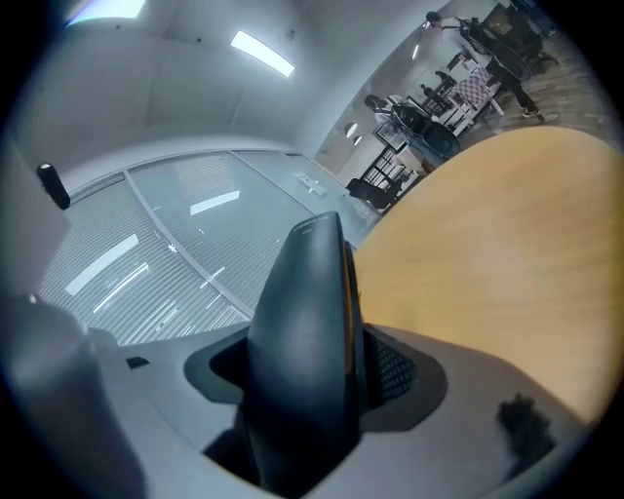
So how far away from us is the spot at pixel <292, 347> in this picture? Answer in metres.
Maybe 0.063 metres.
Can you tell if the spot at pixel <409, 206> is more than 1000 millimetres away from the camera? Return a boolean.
false
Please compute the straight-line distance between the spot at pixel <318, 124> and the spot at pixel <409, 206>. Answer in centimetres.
My estimate is 327.2 centimetres.
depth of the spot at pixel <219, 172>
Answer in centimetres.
Its depth is about 108.8 centimetres.
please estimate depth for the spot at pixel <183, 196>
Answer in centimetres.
I'd say 76.4 centimetres.
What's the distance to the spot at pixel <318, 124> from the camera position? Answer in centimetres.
Estimated at 264.0 centimetres.
